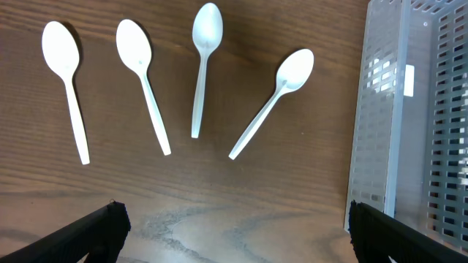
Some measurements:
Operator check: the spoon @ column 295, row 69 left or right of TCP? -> right
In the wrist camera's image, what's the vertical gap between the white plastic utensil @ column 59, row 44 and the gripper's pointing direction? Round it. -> 4 cm up
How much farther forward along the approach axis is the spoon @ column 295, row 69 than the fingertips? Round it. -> 24 cm
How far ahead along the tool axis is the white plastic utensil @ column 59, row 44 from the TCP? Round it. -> 22 cm
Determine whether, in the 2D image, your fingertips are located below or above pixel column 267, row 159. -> below
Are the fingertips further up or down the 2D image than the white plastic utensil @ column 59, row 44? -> down
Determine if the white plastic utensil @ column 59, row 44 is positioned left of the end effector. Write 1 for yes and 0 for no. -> 1
